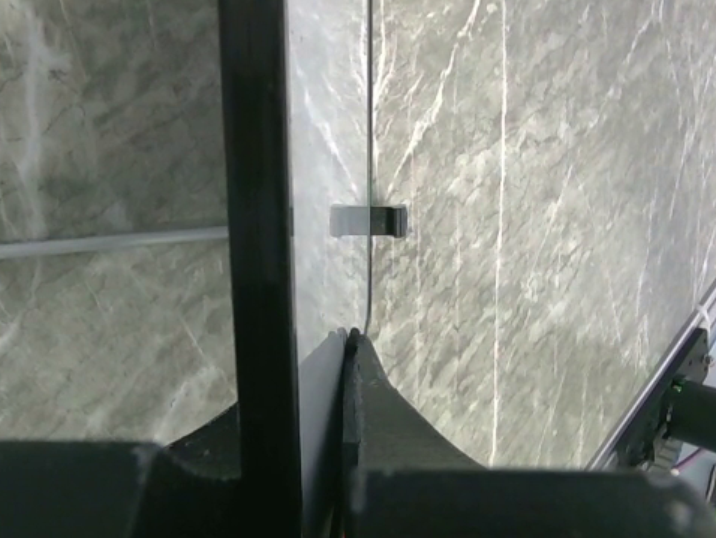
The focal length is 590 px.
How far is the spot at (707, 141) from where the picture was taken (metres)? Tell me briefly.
Maybe 0.581 meters.
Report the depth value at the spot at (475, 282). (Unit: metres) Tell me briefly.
Approximately 0.357 meters.
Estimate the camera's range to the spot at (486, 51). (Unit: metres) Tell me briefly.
The camera is 0.330 meters from the spot at (486, 51).
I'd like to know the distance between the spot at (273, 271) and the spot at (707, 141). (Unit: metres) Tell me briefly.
Approximately 0.642 meters.
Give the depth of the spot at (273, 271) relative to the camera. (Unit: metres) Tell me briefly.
It's about 0.064 meters away.
